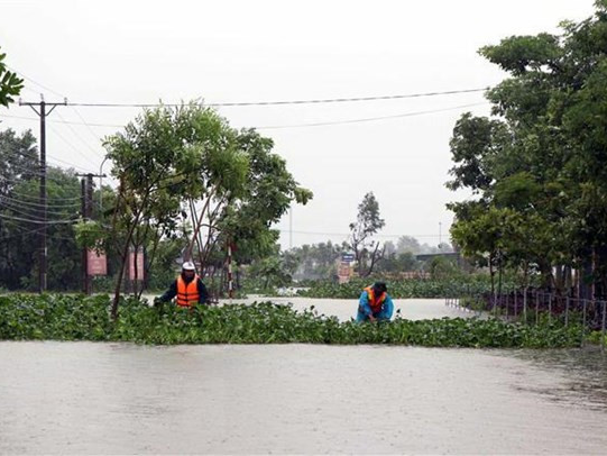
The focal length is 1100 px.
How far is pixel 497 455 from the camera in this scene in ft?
31.9

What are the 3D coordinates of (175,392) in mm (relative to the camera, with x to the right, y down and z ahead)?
(-1632, 2097, 14041)

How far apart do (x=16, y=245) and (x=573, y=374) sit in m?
62.3

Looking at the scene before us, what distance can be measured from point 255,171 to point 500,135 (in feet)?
34.5

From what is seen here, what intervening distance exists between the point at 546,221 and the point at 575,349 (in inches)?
448

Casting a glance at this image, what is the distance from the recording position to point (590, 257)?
101ft

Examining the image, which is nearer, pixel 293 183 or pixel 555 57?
pixel 555 57

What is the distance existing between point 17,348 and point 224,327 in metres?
4.46

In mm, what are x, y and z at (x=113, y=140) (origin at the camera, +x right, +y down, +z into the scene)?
(-4824, -2212, 28028)

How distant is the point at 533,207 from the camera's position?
3608cm

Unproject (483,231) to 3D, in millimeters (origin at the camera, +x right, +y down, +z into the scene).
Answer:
(5867, 128, 35823)

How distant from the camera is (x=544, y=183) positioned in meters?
34.7

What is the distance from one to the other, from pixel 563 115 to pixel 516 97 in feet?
28.3

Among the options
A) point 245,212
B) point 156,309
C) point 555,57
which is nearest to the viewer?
point 156,309

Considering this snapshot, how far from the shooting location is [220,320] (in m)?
23.7

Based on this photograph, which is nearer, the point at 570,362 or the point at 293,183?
the point at 570,362

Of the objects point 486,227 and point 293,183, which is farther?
point 293,183

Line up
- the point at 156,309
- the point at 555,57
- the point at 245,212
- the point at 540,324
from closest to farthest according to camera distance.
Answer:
the point at 156,309 → the point at 540,324 → the point at 555,57 → the point at 245,212

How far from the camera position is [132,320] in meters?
24.1

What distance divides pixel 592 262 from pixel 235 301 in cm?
2599

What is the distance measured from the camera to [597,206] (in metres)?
28.1

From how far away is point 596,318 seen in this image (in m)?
27.5

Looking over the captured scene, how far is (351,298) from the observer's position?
71.7m
